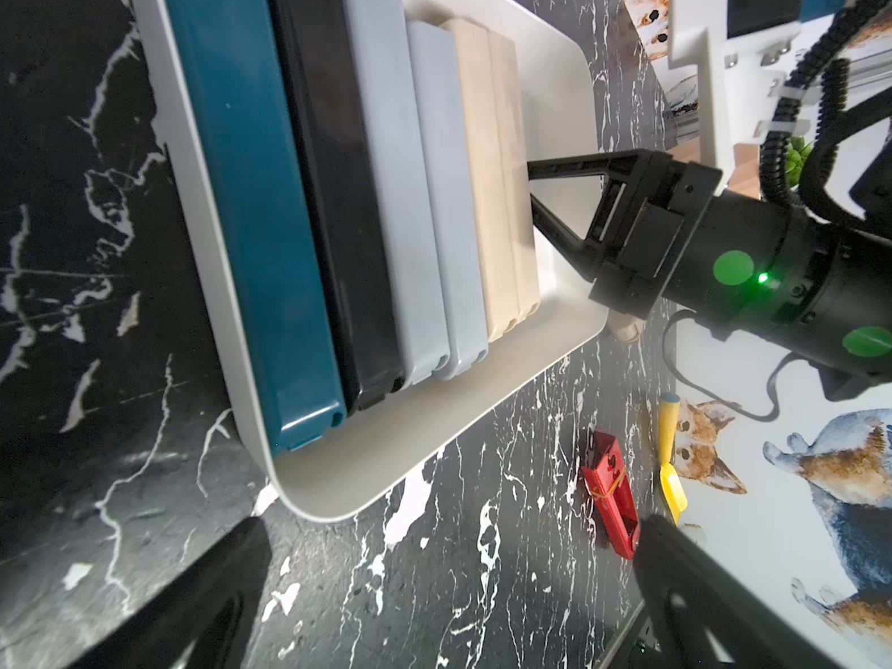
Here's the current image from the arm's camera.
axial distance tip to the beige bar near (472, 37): 14.1 centimeters
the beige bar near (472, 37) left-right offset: 0.8 centimeters to the right
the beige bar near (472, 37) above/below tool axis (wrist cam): 11.7 centimeters up
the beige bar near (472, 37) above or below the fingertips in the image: above
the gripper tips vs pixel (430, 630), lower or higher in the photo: higher
